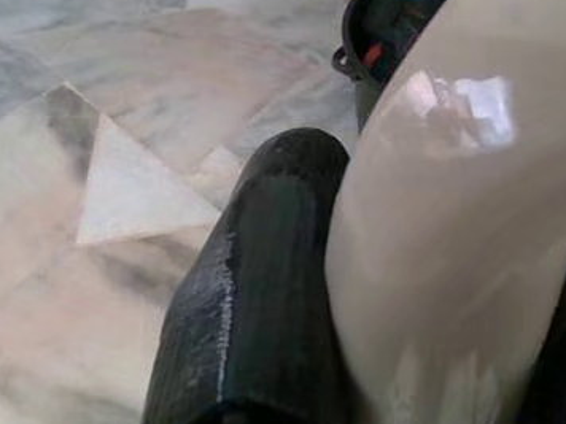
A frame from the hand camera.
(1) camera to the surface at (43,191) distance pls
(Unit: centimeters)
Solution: Around 100.6 centimeters.
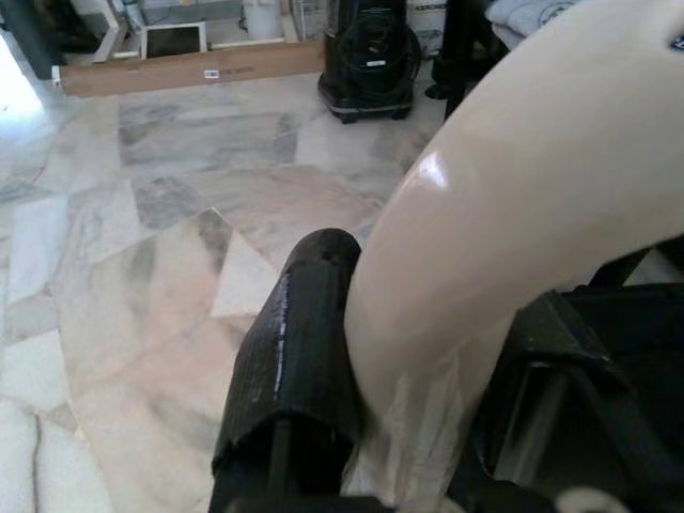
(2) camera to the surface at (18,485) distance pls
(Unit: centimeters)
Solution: Around 72.1 centimeters.
